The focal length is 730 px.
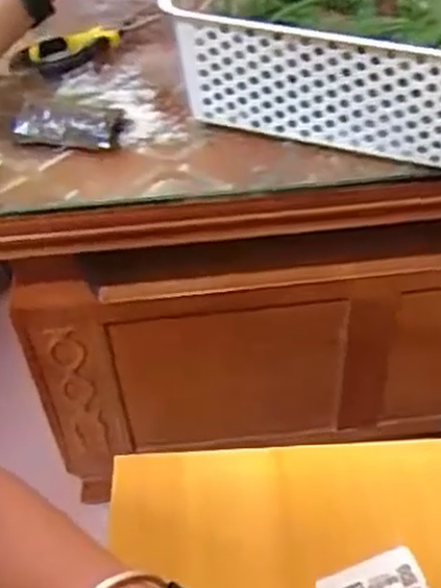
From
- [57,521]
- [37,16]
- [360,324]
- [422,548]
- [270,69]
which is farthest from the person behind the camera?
[360,324]

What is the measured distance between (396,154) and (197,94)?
18.5cm

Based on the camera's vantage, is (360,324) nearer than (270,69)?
No

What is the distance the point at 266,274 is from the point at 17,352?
74.4cm

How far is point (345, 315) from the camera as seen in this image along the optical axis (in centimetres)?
80.7

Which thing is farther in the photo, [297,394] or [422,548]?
[297,394]

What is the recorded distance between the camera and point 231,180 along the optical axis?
62.9cm

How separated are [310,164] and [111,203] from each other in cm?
18.1

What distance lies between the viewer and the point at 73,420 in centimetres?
86.3

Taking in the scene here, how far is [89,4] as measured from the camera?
89.3 cm

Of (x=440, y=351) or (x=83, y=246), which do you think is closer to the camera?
(x=83, y=246)

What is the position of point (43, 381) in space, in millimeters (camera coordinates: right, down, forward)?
(-197, 97, 826)

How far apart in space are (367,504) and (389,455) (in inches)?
1.38

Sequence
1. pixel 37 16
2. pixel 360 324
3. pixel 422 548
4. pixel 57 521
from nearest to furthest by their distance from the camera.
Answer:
1. pixel 57 521
2. pixel 422 548
3. pixel 37 16
4. pixel 360 324

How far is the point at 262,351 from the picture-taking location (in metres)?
0.818

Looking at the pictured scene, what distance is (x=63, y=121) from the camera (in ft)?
2.177

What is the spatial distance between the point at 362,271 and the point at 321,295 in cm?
4.9

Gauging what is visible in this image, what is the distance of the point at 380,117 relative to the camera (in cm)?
59.7

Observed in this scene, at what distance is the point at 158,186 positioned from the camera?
0.620 metres

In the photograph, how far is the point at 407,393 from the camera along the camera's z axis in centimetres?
90.8

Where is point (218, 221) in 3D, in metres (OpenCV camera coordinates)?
(-0.002, -0.064, 0.644)

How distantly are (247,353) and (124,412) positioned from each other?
16.1 centimetres

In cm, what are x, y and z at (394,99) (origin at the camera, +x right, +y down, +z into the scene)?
(13.9, -15.5, 57.8)
